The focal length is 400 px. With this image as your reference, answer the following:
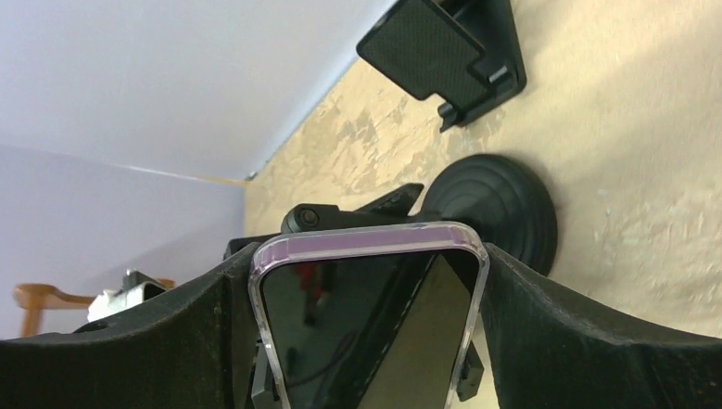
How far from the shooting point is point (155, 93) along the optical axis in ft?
1.873

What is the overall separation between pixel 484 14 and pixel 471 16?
1.5 centimetres

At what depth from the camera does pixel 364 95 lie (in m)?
0.471

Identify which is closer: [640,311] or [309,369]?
[309,369]

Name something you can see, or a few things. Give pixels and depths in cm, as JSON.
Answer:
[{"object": "phone", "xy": [365, 343], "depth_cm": 14.3}]

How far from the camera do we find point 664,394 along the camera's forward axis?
0.175 ft

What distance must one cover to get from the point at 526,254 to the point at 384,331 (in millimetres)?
136

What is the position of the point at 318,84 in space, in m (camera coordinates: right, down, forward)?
(-0.060, -0.171, 0.580)

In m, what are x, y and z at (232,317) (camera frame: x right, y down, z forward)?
(-0.034, 0.030, 0.108)

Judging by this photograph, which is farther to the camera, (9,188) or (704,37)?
(9,188)

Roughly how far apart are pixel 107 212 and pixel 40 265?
0.404 feet

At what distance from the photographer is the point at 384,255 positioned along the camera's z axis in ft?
0.406

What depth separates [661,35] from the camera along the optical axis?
0.693ft

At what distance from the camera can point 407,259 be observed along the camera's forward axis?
4.94 inches

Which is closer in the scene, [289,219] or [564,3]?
[289,219]

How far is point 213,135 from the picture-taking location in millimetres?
684

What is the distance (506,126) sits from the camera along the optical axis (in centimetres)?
29.1

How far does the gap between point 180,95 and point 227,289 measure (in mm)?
554
